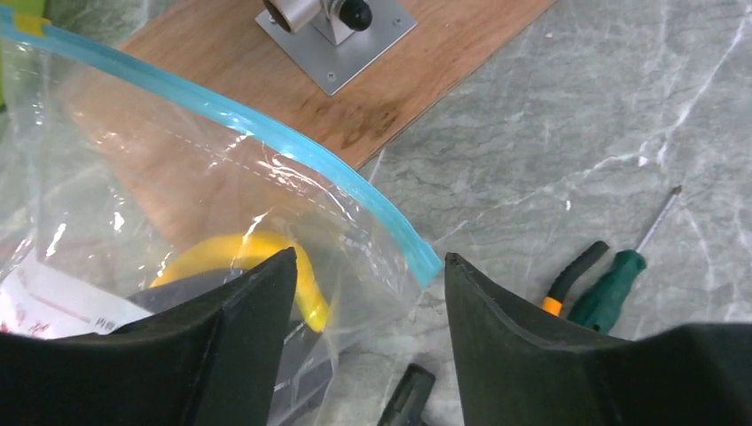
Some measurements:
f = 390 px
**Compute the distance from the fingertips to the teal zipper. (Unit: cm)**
19.2

